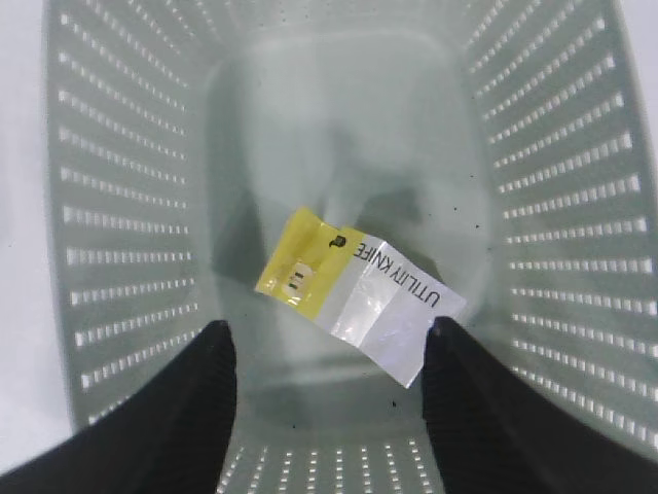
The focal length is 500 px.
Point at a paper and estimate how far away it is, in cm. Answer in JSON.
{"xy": [359, 293], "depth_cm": 18.8}
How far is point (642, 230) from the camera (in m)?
0.135
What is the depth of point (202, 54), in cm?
21.3
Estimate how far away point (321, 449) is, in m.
0.208
